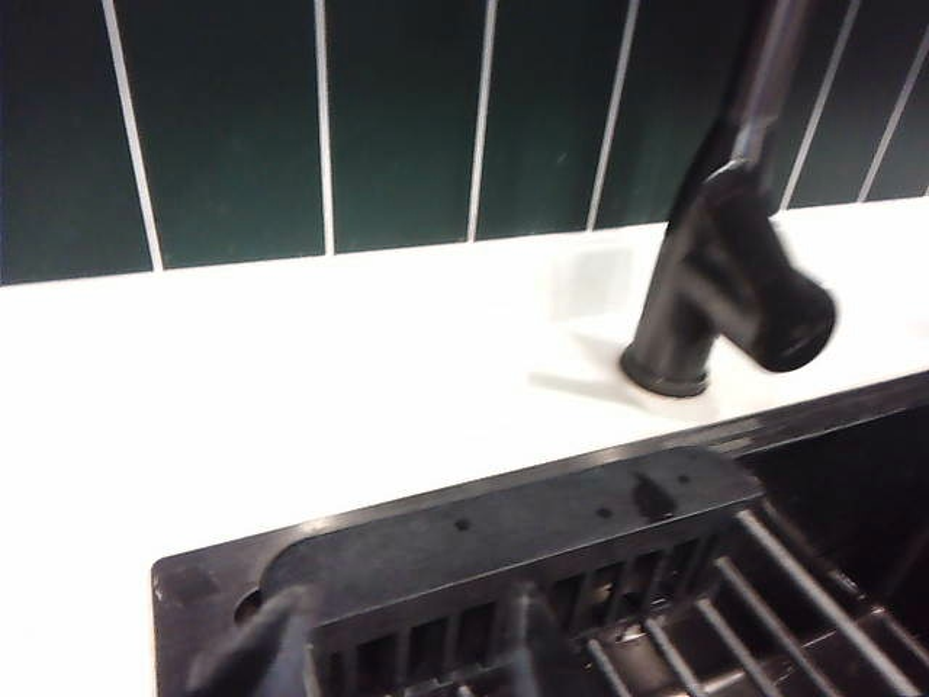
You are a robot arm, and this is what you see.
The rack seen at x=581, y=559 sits 17.8 centimetres from the gripper's fingertips.
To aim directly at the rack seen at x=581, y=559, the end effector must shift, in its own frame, down.
